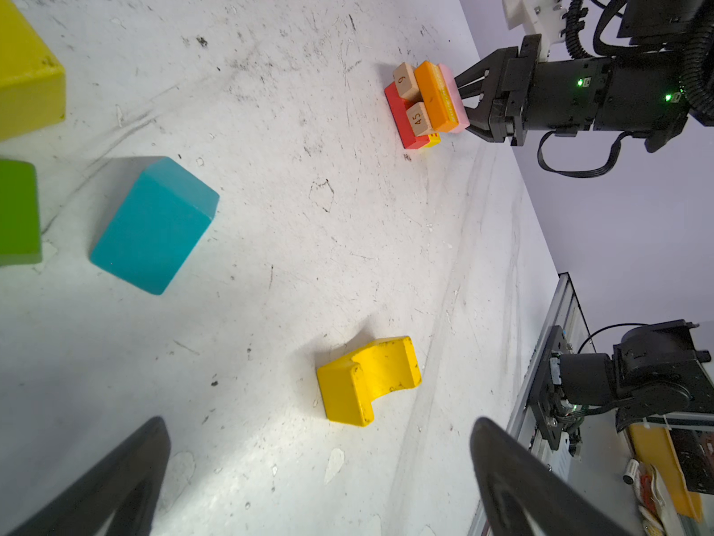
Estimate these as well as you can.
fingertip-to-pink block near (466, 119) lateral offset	14.8 cm to the right
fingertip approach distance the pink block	26.9 cm
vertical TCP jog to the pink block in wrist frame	7.3 cm up
